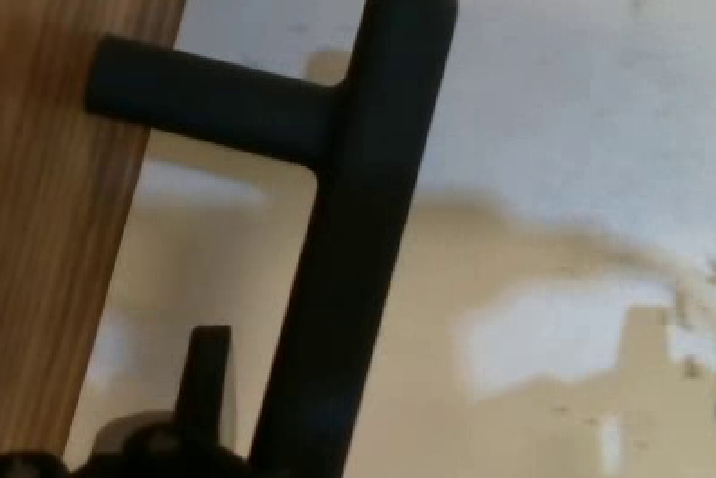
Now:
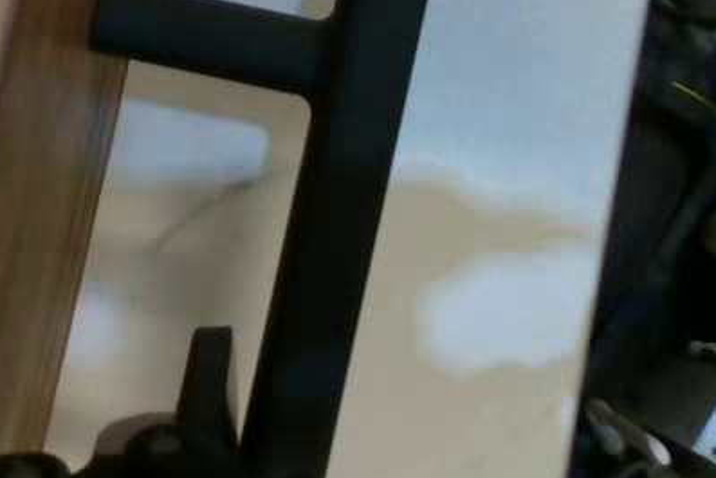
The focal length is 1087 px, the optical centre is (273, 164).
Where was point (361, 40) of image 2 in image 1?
moved
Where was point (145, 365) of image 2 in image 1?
out of view
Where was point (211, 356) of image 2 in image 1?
on the gripper
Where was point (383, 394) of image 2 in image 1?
out of view
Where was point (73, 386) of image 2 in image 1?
out of view
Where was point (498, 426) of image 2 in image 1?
out of view
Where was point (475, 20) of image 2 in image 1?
out of view
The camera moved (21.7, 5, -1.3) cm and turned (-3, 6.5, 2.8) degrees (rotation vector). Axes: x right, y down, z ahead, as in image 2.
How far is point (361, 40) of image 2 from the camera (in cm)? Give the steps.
In image 1: it moved, so can't triangulate
Depth ≈ 18.0 cm
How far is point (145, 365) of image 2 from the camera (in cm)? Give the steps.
In image 1: out of view, so can't triangulate
Depth ≈ 25.3 cm
